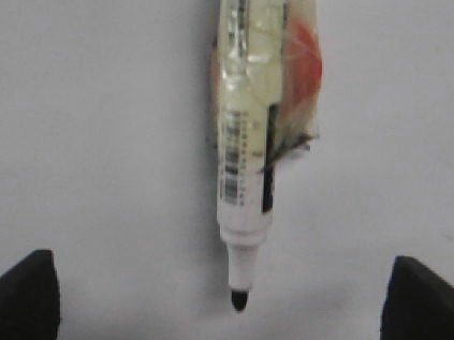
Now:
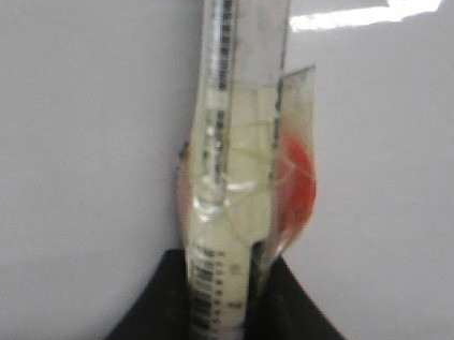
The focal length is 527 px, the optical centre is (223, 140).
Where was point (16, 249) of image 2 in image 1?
[61, 128]
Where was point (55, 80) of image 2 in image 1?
out of view
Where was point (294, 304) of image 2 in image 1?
on the gripper
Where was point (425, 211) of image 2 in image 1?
[391, 99]
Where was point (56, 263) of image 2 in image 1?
[93, 140]
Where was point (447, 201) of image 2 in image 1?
[408, 90]
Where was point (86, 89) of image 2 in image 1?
out of view
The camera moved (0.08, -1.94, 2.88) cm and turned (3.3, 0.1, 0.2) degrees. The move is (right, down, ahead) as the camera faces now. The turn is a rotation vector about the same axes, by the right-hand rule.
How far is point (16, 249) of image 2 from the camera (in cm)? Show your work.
Same point in image 1: (61, 128)
Lens distortion: small
With the camera's turn undone = (61, 128) rotated by (-3.3, -0.1, -0.2) degrees = (60, 159)
Disparity in y = 159 - 249 = -90 px
Pixels from centre = 159 - 140 = 19 px
Depth = (focal length × move down - pixels from centre × move ahead) / disparity = (527 × (-1.94) - 19 × 2.88) / (-90) = (-1022.38 - 54.72) / (-90) = -1077.1 / (-90) = 12.0 cm
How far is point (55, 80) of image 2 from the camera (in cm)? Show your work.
Same point in image 1: out of view, so can't triangulate
Estimated depth ≈ 11.3 cm
